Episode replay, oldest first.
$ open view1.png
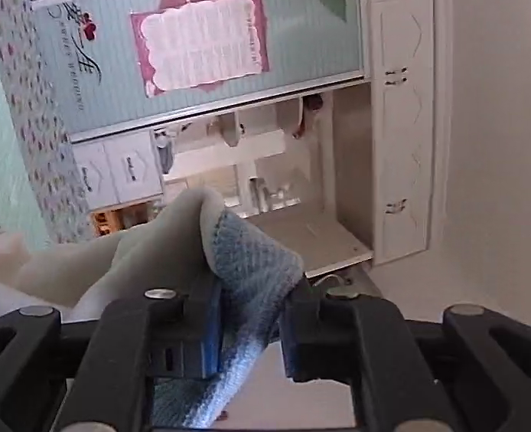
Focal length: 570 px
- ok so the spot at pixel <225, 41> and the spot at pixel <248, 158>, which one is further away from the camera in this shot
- the spot at pixel <248, 158>
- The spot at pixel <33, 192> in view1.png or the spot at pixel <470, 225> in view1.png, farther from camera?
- the spot at pixel <470, 225> in view1.png
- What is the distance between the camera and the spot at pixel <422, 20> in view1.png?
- about 2.88 metres
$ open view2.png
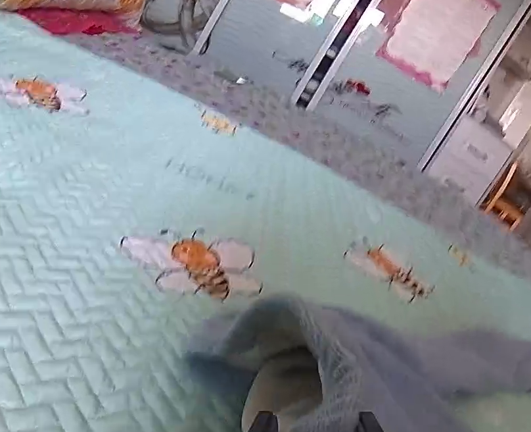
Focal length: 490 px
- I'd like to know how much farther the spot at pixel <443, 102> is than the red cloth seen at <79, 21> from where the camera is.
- about 1.26 metres
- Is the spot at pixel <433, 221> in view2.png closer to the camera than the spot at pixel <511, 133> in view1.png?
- yes
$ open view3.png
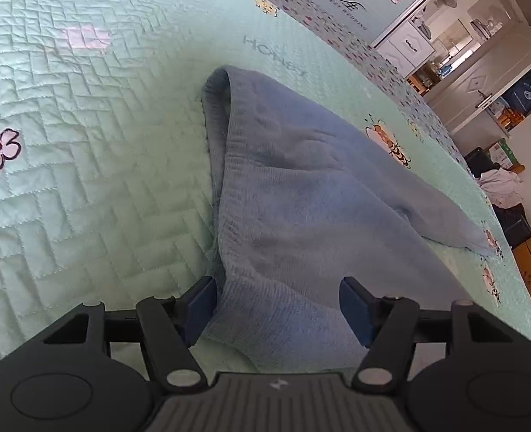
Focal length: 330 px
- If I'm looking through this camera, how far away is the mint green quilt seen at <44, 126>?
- about 0.16 metres
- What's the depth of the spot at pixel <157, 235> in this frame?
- about 0.18 metres
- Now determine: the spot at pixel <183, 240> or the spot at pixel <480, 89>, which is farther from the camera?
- the spot at pixel <480, 89>
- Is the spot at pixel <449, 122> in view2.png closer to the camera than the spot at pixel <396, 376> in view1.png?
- no
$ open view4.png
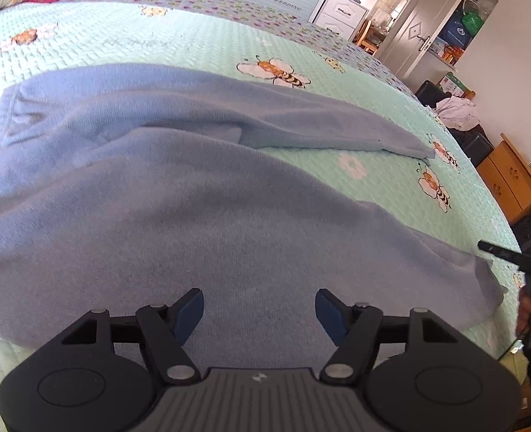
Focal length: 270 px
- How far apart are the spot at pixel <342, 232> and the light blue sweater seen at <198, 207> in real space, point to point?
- about 0.14 metres
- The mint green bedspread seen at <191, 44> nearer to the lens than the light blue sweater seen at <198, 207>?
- no
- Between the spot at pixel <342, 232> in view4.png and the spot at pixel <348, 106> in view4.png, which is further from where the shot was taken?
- the spot at pixel <348, 106> in view4.png
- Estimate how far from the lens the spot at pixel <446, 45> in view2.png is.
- about 2.35 metres
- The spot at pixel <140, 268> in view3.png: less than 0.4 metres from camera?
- yes
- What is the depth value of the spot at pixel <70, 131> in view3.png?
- about 0.18 metres
